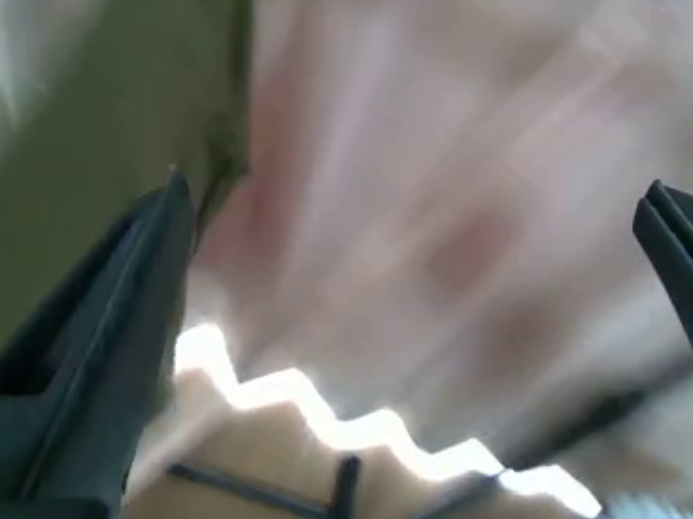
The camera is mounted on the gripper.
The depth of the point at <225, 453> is 1031mm.
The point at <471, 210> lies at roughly 736mm from the camera.
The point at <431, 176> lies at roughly 698mm from the camera.
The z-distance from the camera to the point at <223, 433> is 1045mm.
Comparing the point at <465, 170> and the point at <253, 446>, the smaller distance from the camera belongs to the point at <465, 170>.
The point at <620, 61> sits 540mm from the camera.
